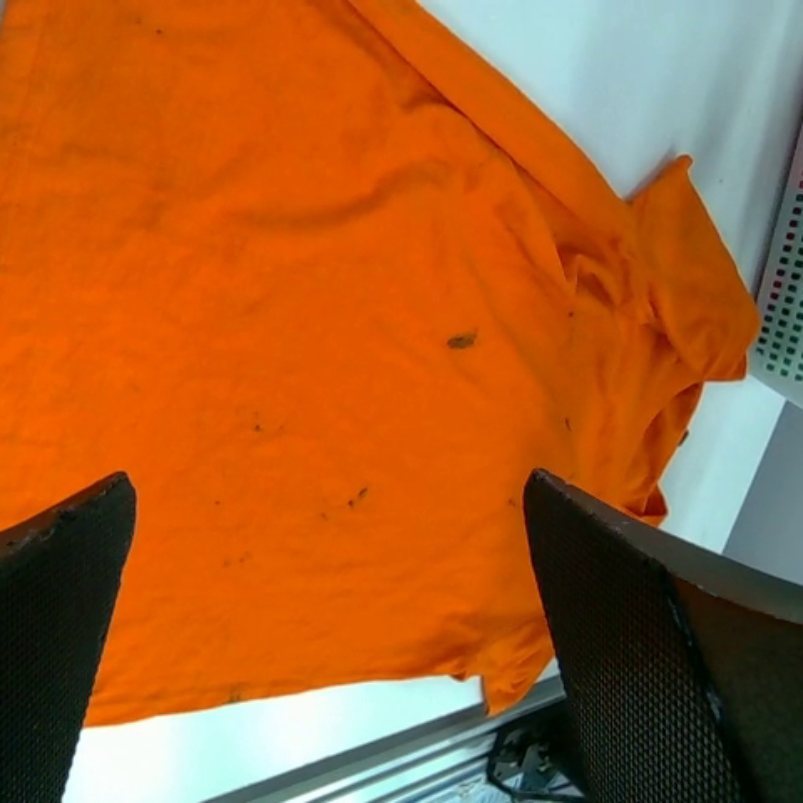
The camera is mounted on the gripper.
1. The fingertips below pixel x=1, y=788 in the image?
no
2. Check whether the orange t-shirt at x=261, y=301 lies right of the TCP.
no
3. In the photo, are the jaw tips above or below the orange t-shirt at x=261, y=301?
below
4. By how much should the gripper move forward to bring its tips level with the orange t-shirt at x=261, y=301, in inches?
~5.9in
